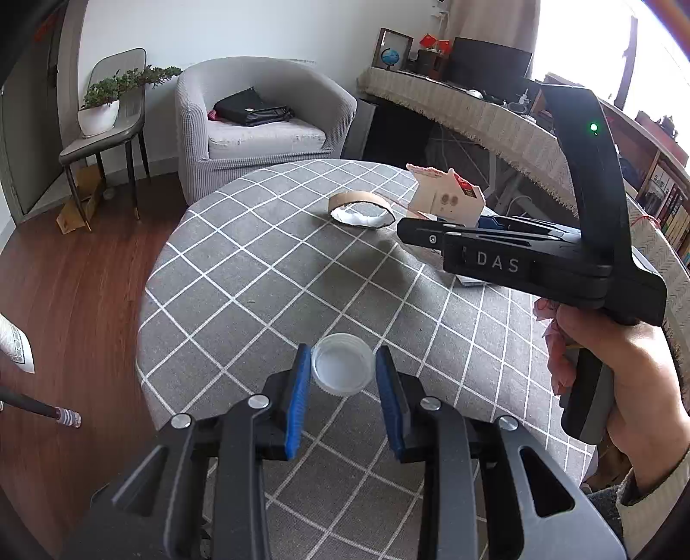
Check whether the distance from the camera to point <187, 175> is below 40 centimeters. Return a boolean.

false

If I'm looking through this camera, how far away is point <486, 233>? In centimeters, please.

11.9 centimeters

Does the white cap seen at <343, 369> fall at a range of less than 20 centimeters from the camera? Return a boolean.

true

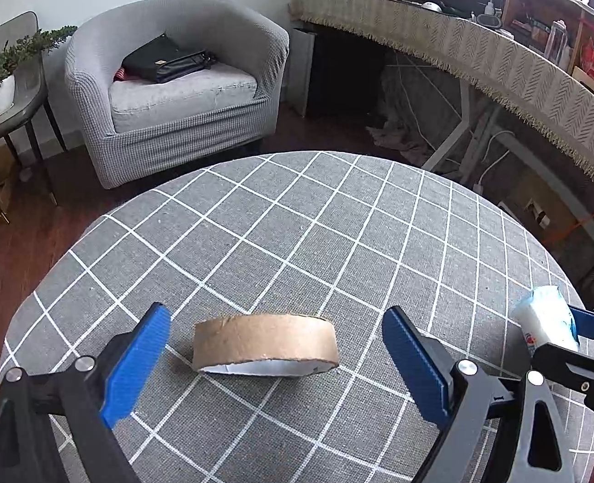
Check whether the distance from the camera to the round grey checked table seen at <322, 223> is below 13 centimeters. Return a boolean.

false

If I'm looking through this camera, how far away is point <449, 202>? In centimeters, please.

23.2 centimeters

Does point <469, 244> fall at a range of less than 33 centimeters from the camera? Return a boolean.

true

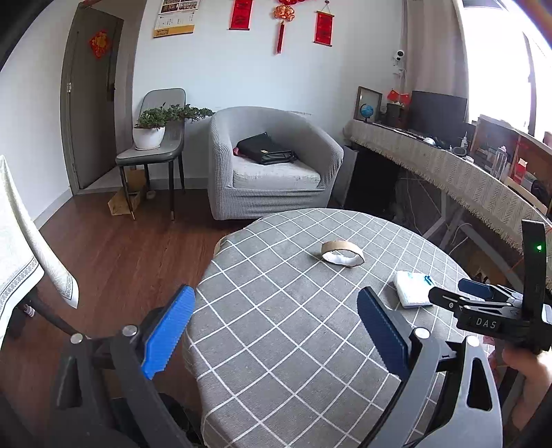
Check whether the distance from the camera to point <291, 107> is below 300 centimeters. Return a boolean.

true

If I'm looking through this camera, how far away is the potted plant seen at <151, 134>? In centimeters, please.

103.5 centimeters

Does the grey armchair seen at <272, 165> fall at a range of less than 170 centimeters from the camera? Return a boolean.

true

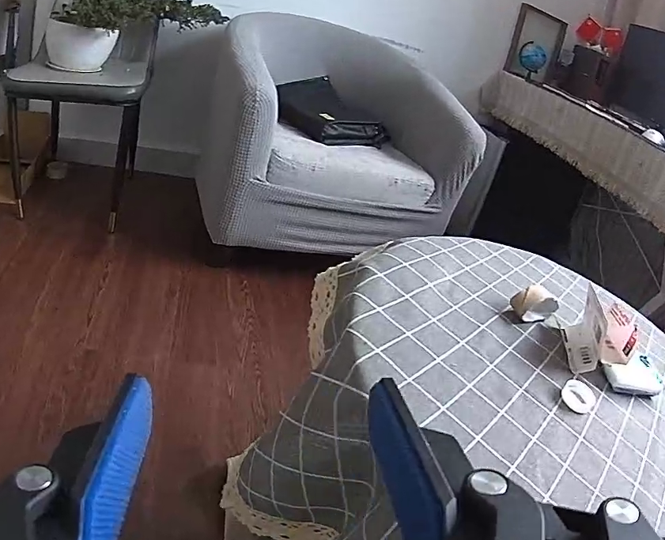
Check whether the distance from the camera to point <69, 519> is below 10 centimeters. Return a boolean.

true

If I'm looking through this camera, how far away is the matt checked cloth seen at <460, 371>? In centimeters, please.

36.0 centimeters

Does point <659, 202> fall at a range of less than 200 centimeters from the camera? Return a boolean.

true

